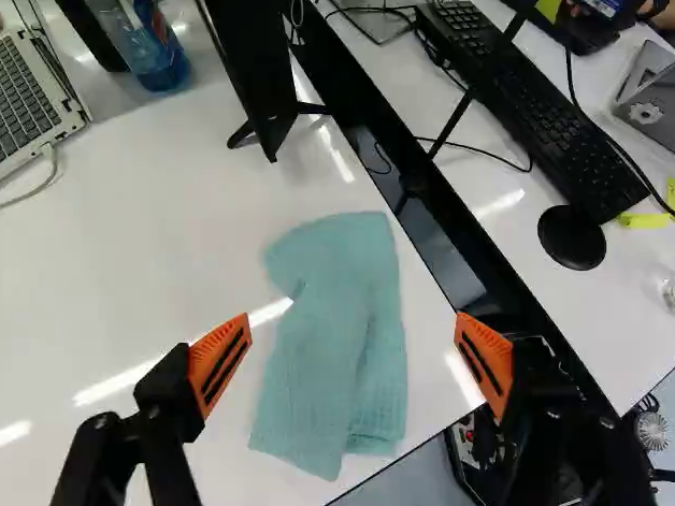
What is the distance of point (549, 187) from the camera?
13.41 inches

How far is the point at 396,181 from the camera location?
1.209 feet

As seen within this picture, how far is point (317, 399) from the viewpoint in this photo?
252 millimetres

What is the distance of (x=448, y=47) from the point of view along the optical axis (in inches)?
15.66

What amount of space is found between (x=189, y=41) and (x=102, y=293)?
425 millimetres

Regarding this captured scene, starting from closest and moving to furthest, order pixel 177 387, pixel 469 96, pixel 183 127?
pixel 177 387, pixel 469 96, pixel 183 127

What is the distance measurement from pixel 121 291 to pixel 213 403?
24.8 centimetres

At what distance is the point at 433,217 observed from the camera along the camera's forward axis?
0.353 meters

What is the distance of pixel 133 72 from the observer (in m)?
0.376

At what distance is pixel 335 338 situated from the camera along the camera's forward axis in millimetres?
271

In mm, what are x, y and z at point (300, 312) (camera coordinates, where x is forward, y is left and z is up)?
(285, 41, -66)

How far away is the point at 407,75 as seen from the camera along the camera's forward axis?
40.8 centimetres

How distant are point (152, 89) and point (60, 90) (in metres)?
0.135

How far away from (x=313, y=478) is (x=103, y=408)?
0.738 ft

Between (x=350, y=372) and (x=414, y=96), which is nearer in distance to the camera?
(x=350, y=372)

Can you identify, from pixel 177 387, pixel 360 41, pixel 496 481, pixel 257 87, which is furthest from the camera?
pixel 496 481

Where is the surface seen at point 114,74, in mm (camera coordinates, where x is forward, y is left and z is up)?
(419, 351, 281)

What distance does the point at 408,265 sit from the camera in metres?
0.312

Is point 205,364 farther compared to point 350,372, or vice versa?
point 350,372

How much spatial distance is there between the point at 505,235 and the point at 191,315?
0.389m

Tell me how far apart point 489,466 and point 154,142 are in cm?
115.0

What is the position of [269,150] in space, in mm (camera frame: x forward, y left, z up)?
(297, 76, 114)

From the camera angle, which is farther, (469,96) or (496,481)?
(496,481)
